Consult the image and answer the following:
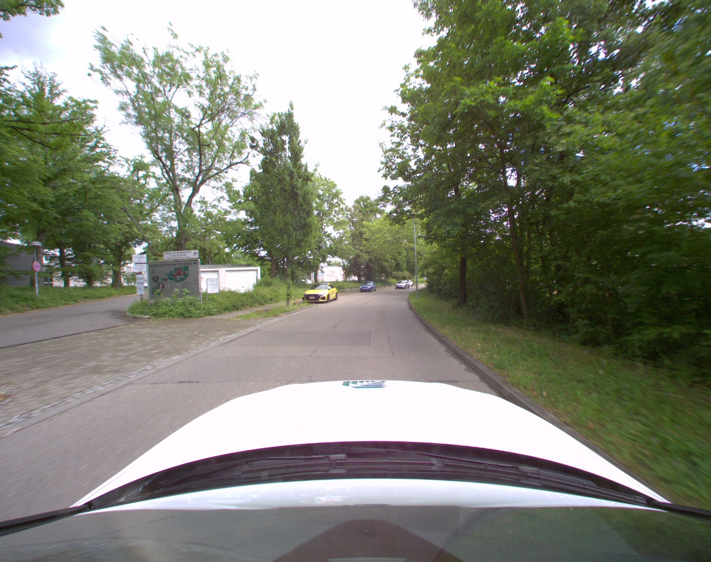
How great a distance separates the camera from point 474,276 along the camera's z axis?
37.5 feet

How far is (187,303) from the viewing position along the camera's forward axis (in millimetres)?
12531

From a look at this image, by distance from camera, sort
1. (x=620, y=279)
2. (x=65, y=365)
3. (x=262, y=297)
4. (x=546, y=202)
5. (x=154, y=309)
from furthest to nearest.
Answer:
(x=262, y=297), (x=154, y=309), (x=546, y=202), (x=65, y=365), (x=620, y=279)

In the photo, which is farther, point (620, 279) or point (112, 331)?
point (112, 331)

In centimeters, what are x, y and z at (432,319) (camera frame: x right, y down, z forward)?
(248, 135, 908)

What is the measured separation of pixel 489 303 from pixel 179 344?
9.21m

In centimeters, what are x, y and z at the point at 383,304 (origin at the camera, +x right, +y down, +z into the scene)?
(159, 164, 1798)

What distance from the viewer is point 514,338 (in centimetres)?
569

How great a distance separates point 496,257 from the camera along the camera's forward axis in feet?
32.6

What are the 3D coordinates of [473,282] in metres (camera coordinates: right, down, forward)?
(4.70, 0.12, 11.07)

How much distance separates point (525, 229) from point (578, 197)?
3855mm

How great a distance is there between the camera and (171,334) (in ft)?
26.9

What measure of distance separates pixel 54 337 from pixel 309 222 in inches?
415

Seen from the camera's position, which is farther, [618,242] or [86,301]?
[86,301]

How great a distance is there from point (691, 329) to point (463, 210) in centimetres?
478

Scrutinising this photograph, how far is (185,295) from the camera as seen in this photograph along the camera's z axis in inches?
500

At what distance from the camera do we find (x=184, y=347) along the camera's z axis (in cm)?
654

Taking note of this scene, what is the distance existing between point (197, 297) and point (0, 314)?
1142cm

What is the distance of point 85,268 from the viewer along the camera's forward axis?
2435 cm

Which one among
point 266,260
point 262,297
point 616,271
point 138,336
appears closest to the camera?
point 616,271

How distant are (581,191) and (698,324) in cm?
255

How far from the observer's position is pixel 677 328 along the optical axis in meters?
3.59

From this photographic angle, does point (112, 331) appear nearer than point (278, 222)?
Yes
